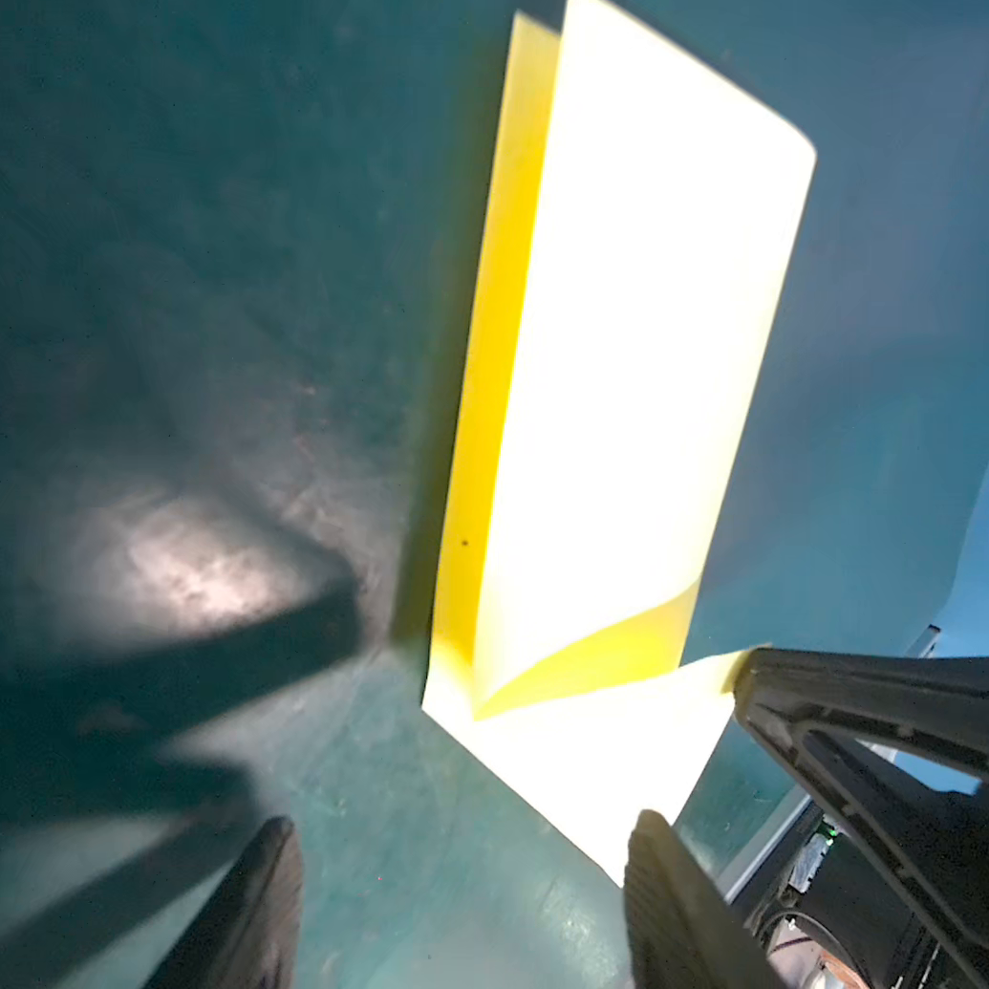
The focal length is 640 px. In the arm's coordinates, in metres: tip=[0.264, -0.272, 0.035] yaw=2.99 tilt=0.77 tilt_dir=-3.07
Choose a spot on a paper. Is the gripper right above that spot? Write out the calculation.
Paper: at (649, 170)
Where the gripper would land: (370, 732)
Error right in the image ≈ 0.049 m
Error up in the image ≈ 0.084 m
Image right, in the arm's axes = (cos(yaw), sin(yaw)) = (cos(2.99), sin(2.99)) = (-0.989, 0.151)
Image up, in the arm's axes = (-sin(yaw), cos(yaw)) = (-0.151, -0.989)
Move = error right * image right + error up * image up = 0.049 * (-0.989, 0.151) + 0.084 * (-0.151, -0.989) = (-0.061, -0.076) m
New position = tip + move = (0.264, -0.272) + (-0.061, -0.076) = (0.203, -0.348) m
Distance to move = sqrt((-0.061)^2 + (-0.076)^2) = 0.097 m
Lined up (within 0.02 m)? 0.097 >= 0.02, so no
